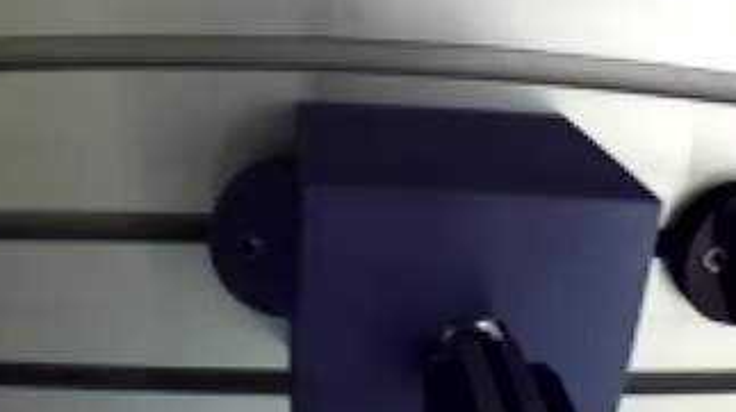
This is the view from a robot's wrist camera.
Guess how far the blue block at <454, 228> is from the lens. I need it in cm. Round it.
I'd say 17 cm.
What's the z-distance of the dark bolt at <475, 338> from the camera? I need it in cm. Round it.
It's 18 cm away.
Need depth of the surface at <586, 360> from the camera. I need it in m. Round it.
The depth is 0.19 m.
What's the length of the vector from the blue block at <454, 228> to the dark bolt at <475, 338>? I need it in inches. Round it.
I get 1 in.
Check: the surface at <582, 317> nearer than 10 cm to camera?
no
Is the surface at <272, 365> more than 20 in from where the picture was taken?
no
